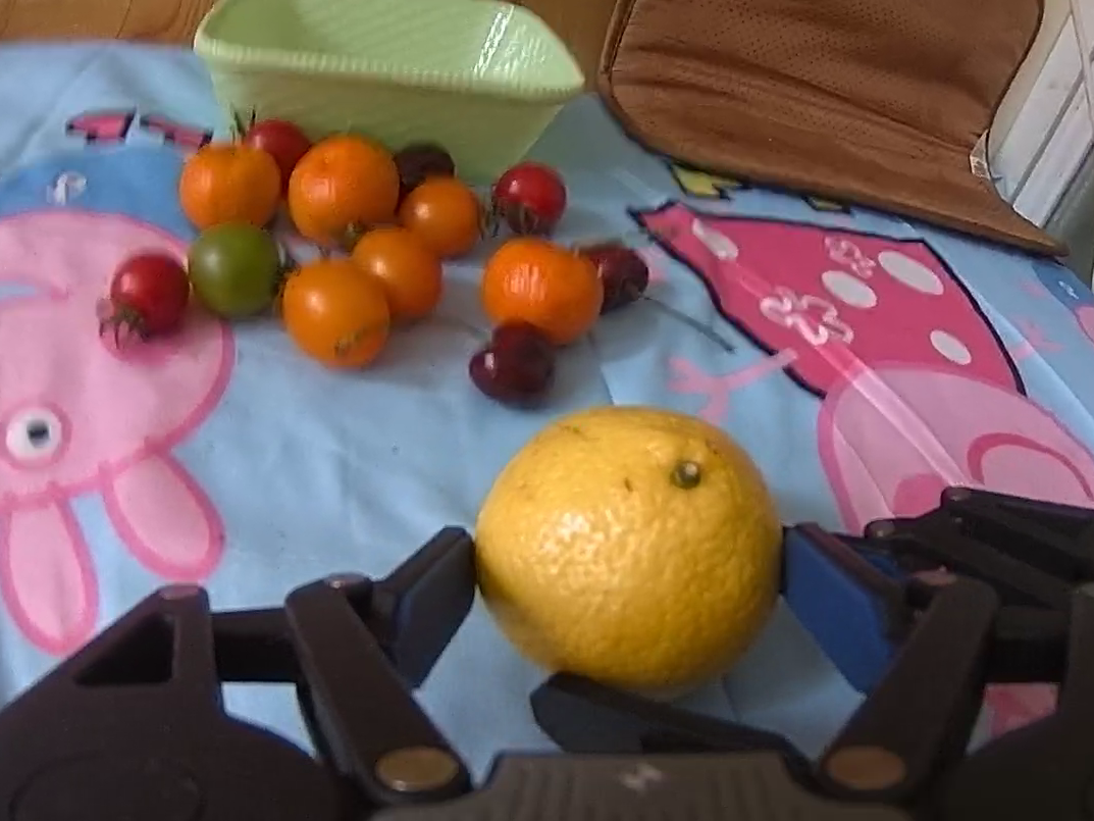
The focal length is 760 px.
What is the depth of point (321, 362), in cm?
20.6
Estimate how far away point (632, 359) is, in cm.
25.7
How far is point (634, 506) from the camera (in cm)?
13.4
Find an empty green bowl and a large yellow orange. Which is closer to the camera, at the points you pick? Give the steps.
Empty green bowl: at (388, 72), depth ≈ 26.2 cm
Large yellow orange: at (628, 547), depth ≈ 13.1 cm
Depths: 13.1 < 26.2
Closer to the camera: large yellow orange
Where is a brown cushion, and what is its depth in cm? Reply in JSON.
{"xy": [827, 11], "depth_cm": 51.3}
